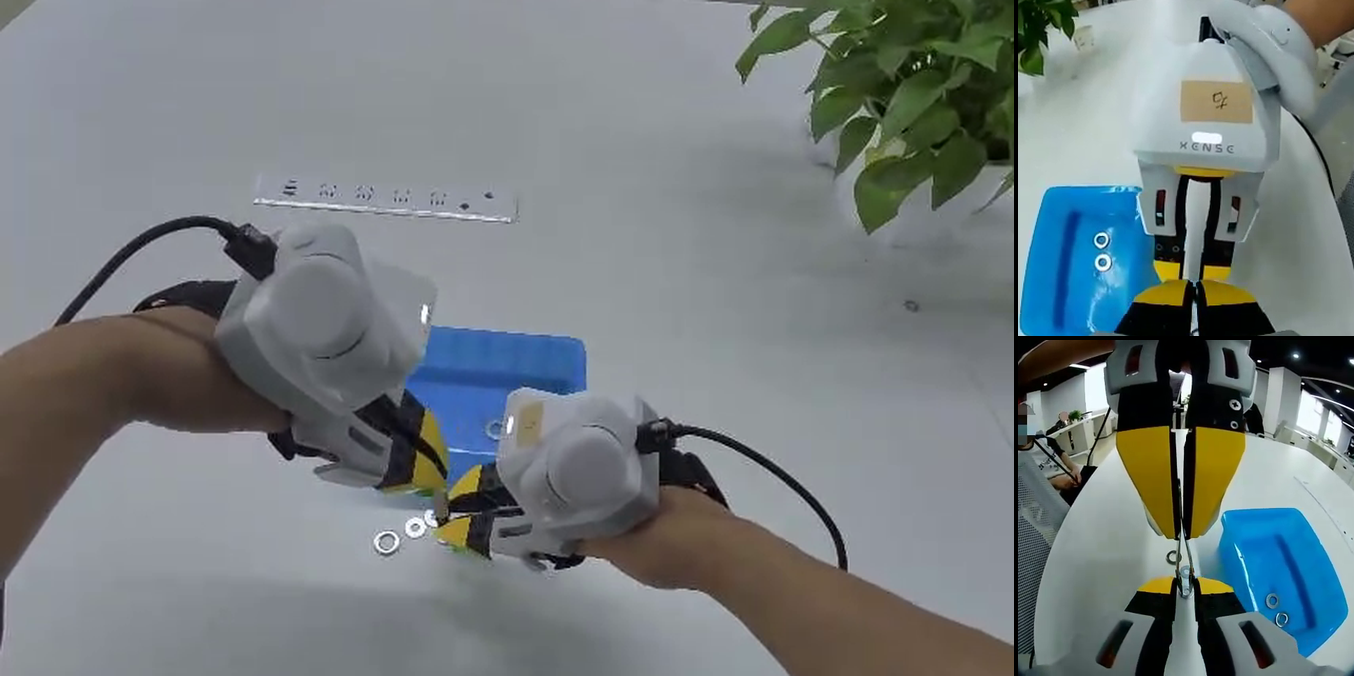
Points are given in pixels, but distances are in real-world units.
measured distance the spot at pixel (1079, 299) to the spot at pixel (1277, 180) - 29 centimetres
far object the spot at pixel (1079, 299) vs the spot at pixel (1340, 137) - The spot at pixel (1340, 137)
the spot at pixel (1350, 148) camera distance - 29 centimetres
the spot at pixel (1350, 148) ↔ the spot at pixel (1233, 125) distance - 33 centimetres
depth excess of the spot at pixel (1277, 180) over the spot at pixel (1233, 125) - 20 centimetres
the spot at pixel (1233, 84) to the spot at pixel (1042, 75) straight line - 50 centimetres
measured depth of the spot at pixel (1233, 84) - 8 centimetres
depth reading for the spot at pixel (1042, 75) - 39 centimetres
